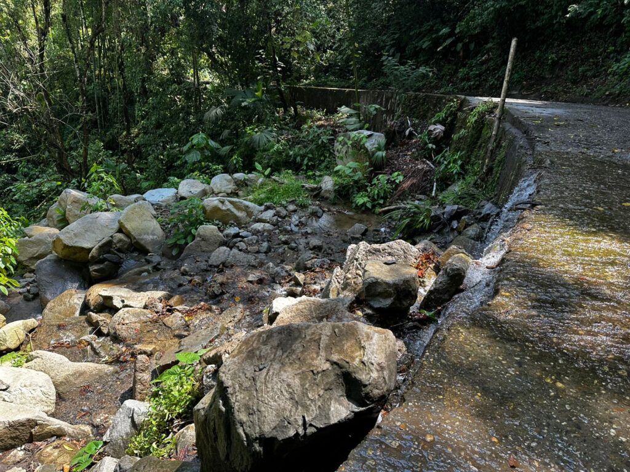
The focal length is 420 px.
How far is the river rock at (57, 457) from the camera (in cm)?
325.0
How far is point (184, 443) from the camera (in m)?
2.57
